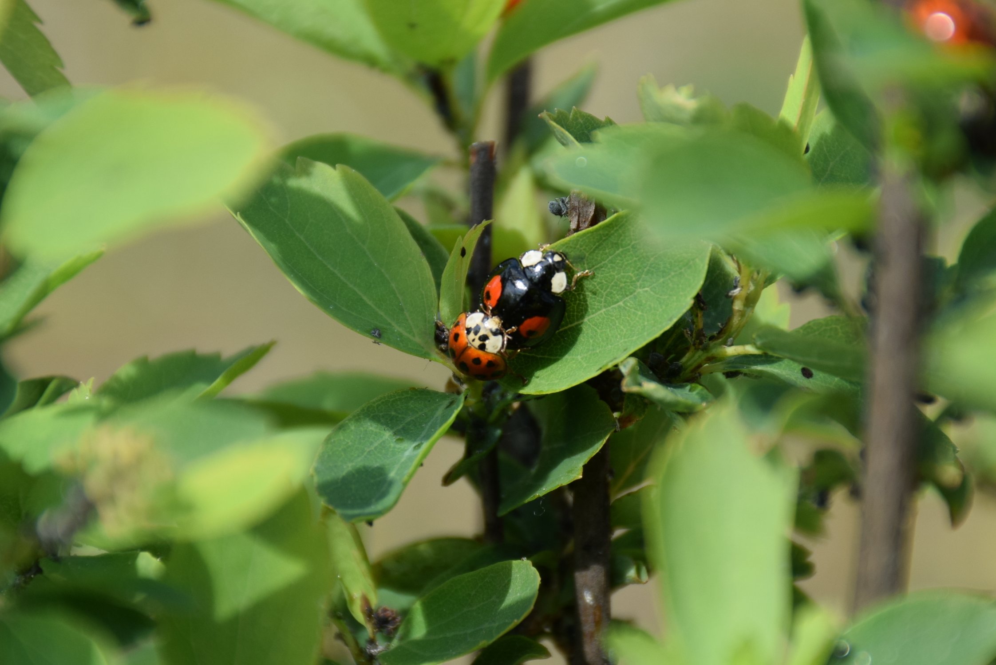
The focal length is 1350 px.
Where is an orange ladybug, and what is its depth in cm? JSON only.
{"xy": [478, 346], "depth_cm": 9.4}
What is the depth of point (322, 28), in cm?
11.2
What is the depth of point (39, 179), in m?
0.07
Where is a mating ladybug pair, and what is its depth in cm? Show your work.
Pixel: (512, 313)
Edge pixels: (459, 369), (565, 256)
Size in the image = sqrt((565 - 459)^2 + (369 - 256)^2) = 155 px
Actual size ≈ 1.1 cm
Distance from the camera = focal length * actual size / size in the image = 1350 * 1.1 / 155 = 9.6 cm
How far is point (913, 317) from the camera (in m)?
0.07
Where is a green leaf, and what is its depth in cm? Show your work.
Pixel: (345, 253)
Edge pixels: (270, 179), (435, 350)
Size in the image = sqrt((435 - 270)^2 + (350 - 179)^2) = 238 px
Actual size ≈ 1.6 cm
Distance from the camera = focal length * actual size / size in the image = 1350 * 1.6 / 238 = 9.1 cm
